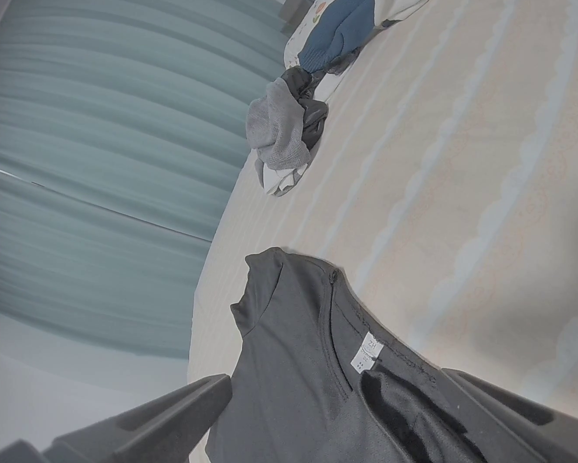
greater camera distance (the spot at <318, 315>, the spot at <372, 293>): the spot at <318, 315>
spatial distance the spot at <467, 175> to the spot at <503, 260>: 2.7 in
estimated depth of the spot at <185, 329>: 84.2 in
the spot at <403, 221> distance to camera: 6.8 in
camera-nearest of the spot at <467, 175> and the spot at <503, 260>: the spot at <503, 260>
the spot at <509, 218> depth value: 3.7 in
